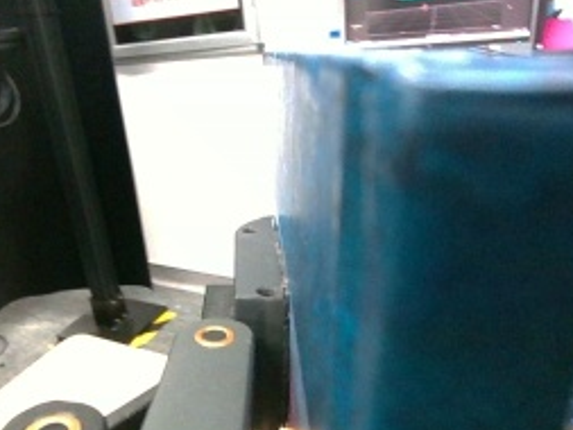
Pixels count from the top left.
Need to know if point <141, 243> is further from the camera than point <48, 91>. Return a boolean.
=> True
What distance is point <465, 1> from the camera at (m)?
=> 1.62 m
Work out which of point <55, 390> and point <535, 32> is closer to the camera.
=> Point <55, 390>
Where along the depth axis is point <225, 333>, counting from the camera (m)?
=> 0.08 m
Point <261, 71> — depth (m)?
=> 1.54 m
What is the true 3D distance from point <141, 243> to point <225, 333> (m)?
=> 1.71 m
